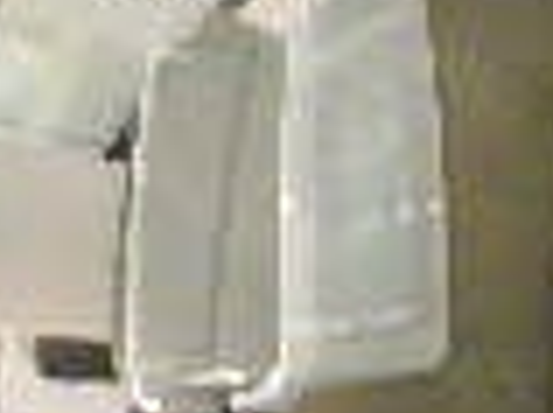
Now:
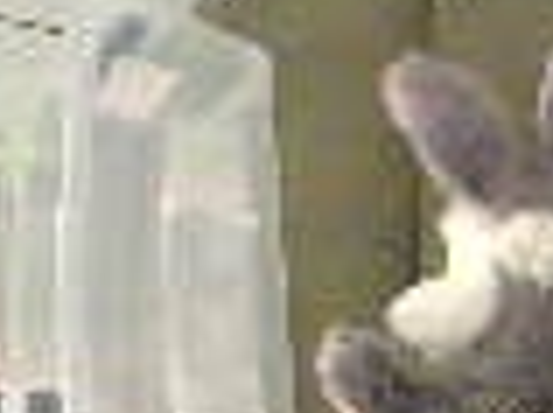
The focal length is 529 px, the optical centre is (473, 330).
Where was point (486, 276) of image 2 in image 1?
out of view
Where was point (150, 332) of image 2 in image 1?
[349, 172]
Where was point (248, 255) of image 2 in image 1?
[414, 136]
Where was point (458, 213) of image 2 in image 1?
out of view
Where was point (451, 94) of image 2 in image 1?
out of view
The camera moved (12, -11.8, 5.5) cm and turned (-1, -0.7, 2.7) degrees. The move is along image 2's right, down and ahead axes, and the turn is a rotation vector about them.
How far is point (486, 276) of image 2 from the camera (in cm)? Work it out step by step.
In image 1: out of view, so can't triangulate
Depth by eye ≈ 21.4 cm
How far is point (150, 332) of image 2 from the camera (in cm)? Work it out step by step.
In image 1: (349, 172)
Lens distortion: too large to triangulate
Depth by eye ≈ 31.2 cm
